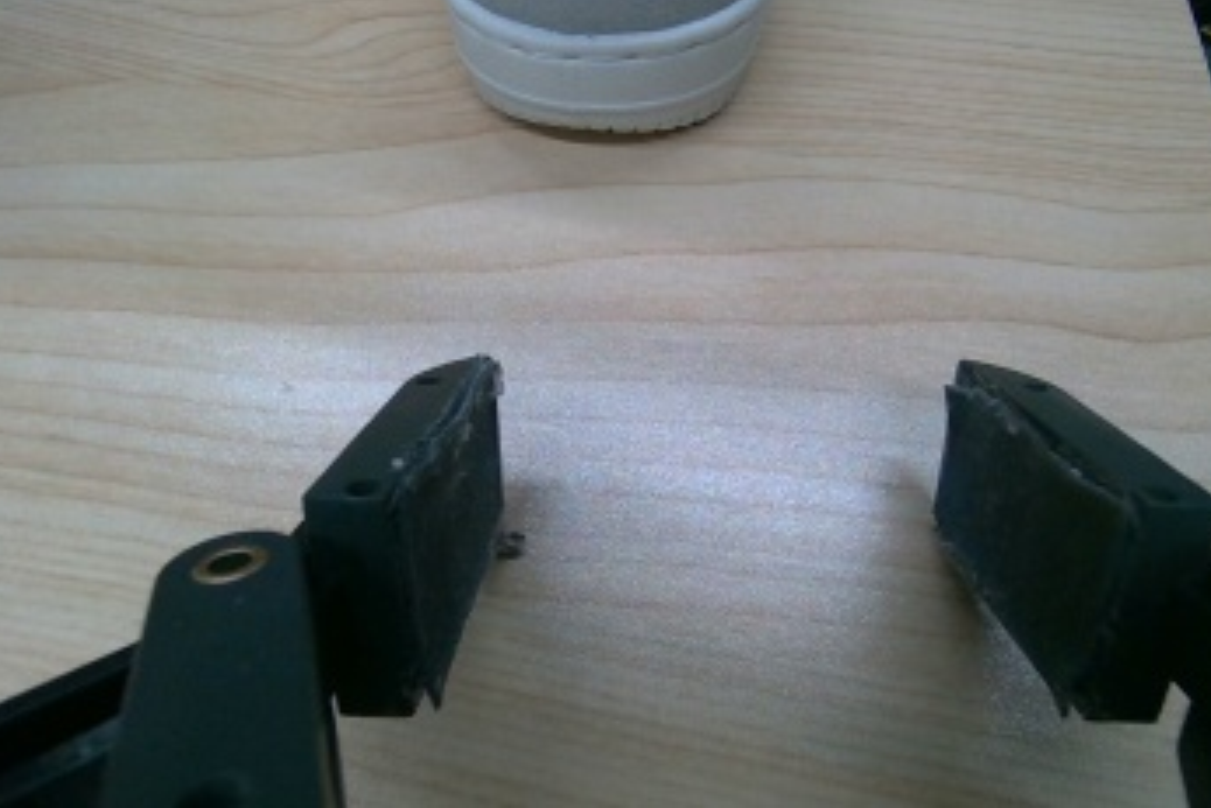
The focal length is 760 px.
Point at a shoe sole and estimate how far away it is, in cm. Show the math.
Position in the image: (652, 82)
Edges: (460, 50), (754, 50)
Span in the image = 754 - 460 = 294 px
Physical span ≈ 5.1 cm
Distance = focal length * physical span / span in the image = 760 * 5.1 / 294 = 13.2 cm
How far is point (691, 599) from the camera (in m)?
0.10
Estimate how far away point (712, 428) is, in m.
0.11
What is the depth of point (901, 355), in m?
0.12
